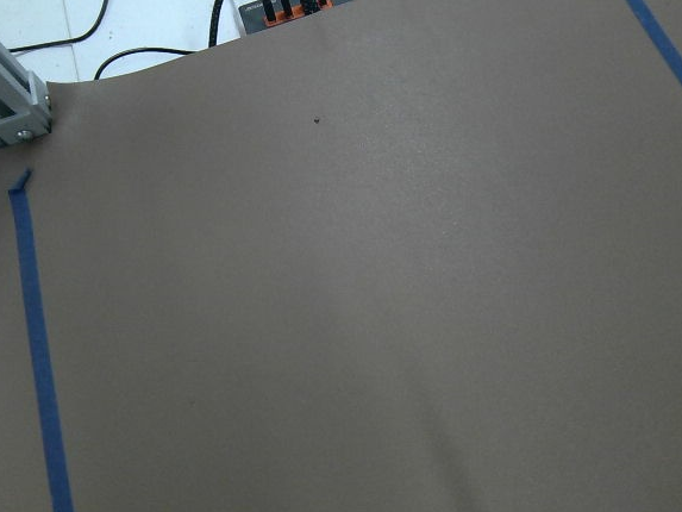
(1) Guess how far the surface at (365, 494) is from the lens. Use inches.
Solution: around 10.4 inches
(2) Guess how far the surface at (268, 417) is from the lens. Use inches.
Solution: around 11.0 inches
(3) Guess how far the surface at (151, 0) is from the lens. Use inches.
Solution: around 20.1 inches
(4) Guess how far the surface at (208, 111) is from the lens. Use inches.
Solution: around 13.4 inches
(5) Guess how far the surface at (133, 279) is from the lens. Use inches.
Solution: around 12.1 inches
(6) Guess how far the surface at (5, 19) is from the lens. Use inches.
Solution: around 20.4 inches
